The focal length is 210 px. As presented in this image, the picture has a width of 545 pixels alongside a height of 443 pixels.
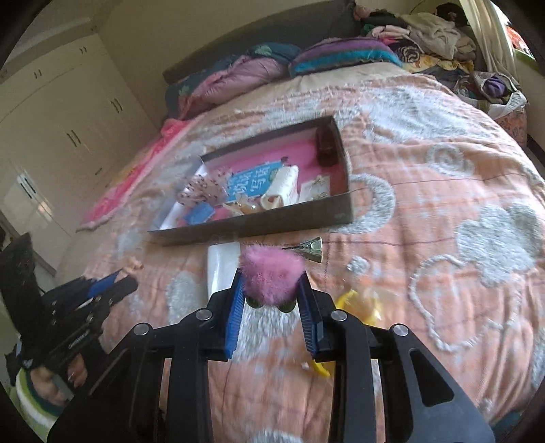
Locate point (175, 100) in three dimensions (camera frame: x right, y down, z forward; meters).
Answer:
(-0.669, -0.858, 1.170)

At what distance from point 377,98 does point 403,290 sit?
0.482 m

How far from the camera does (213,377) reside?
0.155 meters

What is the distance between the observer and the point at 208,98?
3.815ft

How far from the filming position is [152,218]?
407 mm

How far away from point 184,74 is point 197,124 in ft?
4.599

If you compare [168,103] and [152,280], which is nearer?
[152,280]

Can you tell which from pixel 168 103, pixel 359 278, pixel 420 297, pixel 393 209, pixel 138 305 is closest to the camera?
pixel 420 297

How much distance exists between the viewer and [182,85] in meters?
1.136

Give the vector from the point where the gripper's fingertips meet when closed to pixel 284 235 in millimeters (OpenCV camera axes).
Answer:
(14, -23, 103)

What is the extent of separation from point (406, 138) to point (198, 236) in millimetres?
344

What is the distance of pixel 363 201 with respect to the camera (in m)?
0.217

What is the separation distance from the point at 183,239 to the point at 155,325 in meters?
0.129

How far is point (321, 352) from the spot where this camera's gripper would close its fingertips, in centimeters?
7.1

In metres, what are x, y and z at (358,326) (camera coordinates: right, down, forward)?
(0.032, 0.038, 0.065)

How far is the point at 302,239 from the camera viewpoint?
0.218 m

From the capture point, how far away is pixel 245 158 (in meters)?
0.405

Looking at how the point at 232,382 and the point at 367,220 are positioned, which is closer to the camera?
the point at 232,382

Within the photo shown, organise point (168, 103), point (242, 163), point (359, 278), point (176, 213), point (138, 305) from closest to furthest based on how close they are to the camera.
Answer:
point (359, 278) → point (138, 305) → point (176, 213) → point (242, 163) → point (168, 103)

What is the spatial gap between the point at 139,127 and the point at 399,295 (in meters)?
3.145

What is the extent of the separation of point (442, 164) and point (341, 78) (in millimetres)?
709

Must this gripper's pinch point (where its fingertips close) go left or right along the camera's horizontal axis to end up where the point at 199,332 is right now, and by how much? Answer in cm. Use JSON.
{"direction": "left", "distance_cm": 2.7}

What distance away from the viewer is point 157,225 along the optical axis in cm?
31.6

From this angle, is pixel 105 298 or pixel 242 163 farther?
pixel 242 163

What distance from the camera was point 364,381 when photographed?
4.1 cm

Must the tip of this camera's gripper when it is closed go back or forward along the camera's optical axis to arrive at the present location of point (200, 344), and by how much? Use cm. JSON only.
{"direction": "back", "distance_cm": 6.9}

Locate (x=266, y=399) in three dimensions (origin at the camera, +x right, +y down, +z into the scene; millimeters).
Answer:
(-4, 146, 128)
